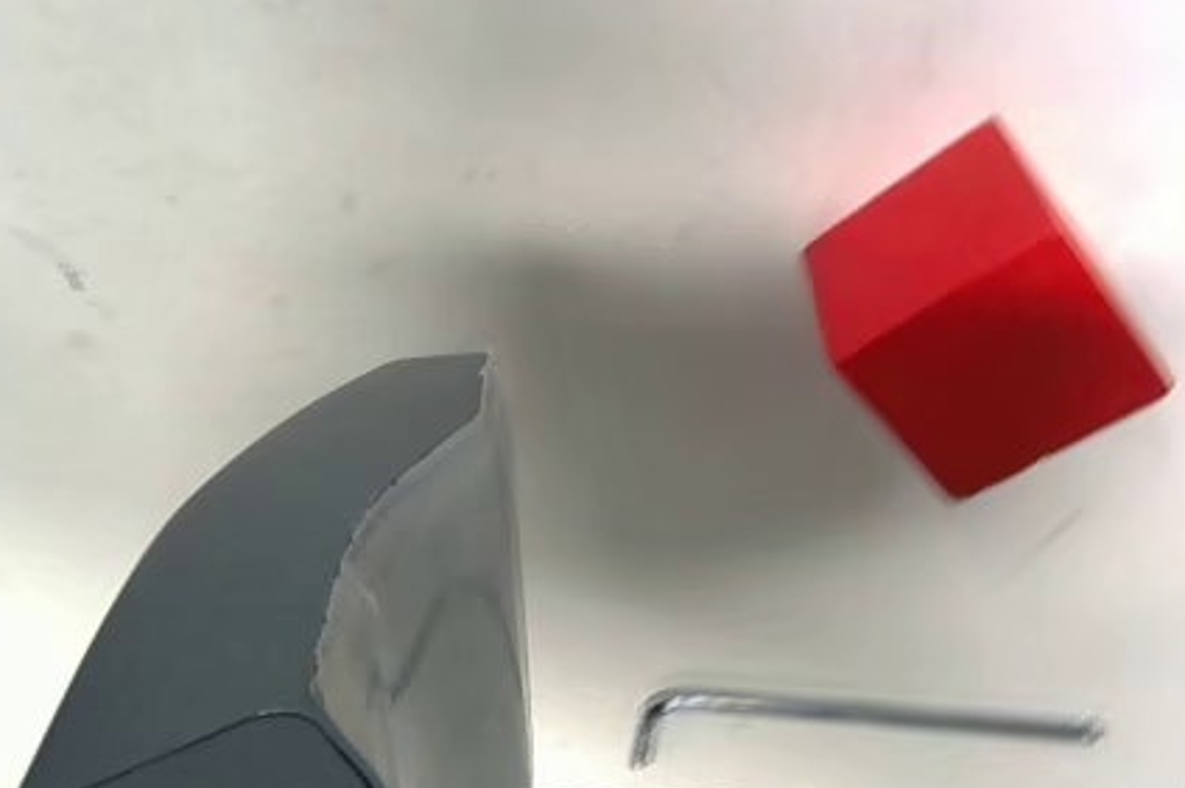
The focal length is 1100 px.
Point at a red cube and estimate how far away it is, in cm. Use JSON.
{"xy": [968, 317], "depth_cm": 16.8}
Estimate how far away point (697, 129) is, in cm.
19.3
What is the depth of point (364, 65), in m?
0.192
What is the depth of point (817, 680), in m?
0.286
